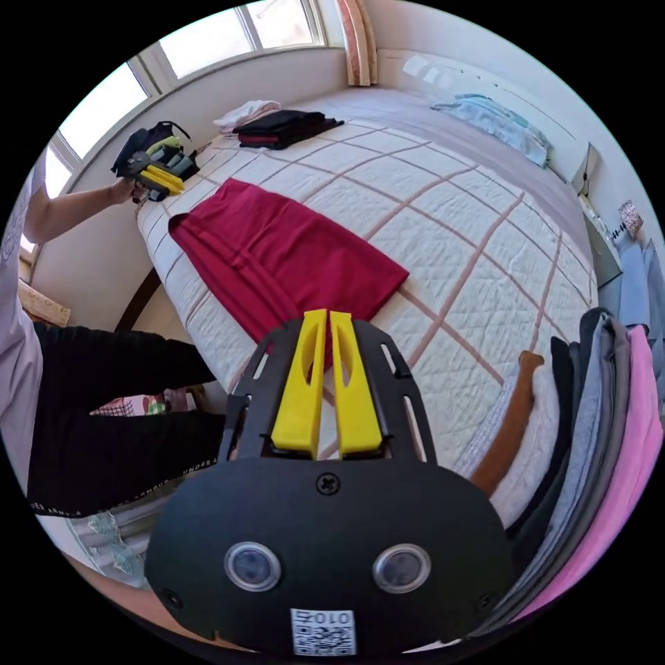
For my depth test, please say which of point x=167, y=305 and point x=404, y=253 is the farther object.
Point x=167, y=305

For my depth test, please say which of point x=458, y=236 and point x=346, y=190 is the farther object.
Point x=346, y=190

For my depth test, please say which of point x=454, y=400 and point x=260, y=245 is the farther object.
Point x=260, y=245

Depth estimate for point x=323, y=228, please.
Roughly 12.5 inches

